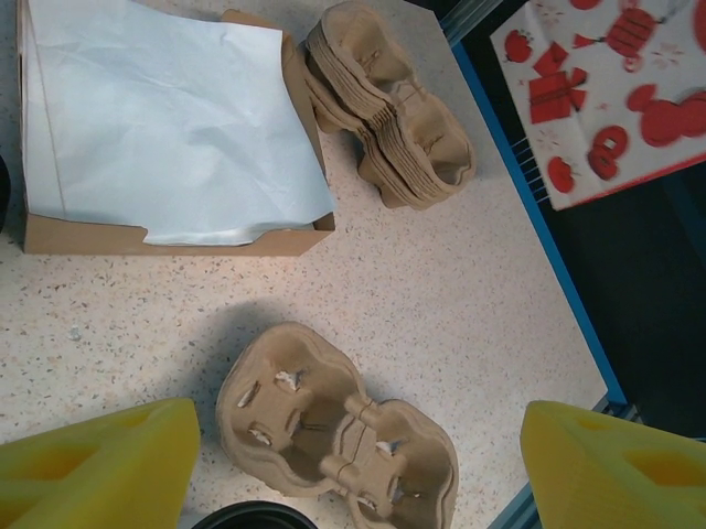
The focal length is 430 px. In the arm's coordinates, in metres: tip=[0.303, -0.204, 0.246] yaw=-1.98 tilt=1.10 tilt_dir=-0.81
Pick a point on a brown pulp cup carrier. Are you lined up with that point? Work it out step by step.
Brown pulp cup carrier: pixel (331, 425)
Going straight down, the gripper lands at: (126, 462)
Error right in the image: about 0.127 m
Error up in the image: about 0.029 m
Image right, in the arm's axes = (cos(yaw), sin(yaw)) = (cos(-1.98), sin(-1.98)) = (-0.398, -0.917)
Image up, in the arm's axes = (-sin(yaw), cos(yaw)) = (0.917, -0.398)
Move = error right * image right + error up * image up = 0.127 * (-0.398, -0.917) + 0.029 * (0.917, -0.398) = (-0.024, -0.128) m
Target = tip + move = (0.303, -0.204) + (-0.024, -0.128) = (0.279, -0.332) m
Distance to move = sqrt((-0.024)^2 + (-0.128)^2) = 0.130 m
Lined up (within 0.02 m)? 0.130 >= 0.02, so no
